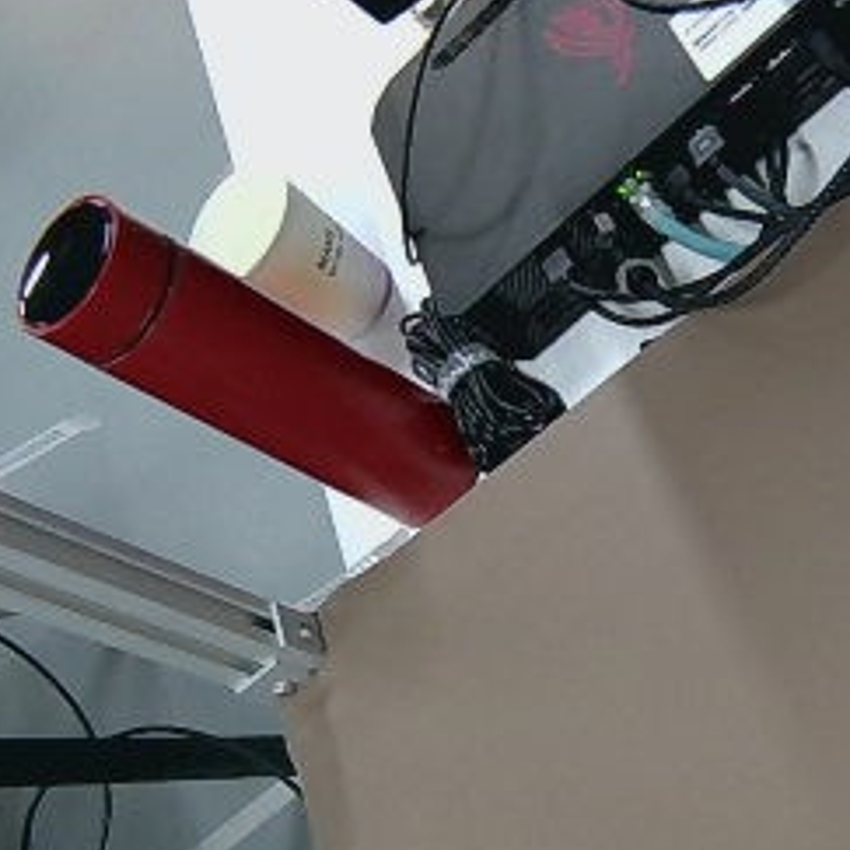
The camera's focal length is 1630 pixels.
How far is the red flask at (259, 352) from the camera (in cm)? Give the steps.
Real size ≈ 6.0 cm
Edges: (215, 427), (285, 310)
Size in pixels = √((285 − 215)² + (427 − 310)²) = 136 px
Depth = focal length × real size ÷ size in pixels = 1630 × 6.0 ÷ 136 = 71.9 cm
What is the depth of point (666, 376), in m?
0.653
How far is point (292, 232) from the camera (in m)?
0.827
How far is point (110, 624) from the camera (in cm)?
63.7
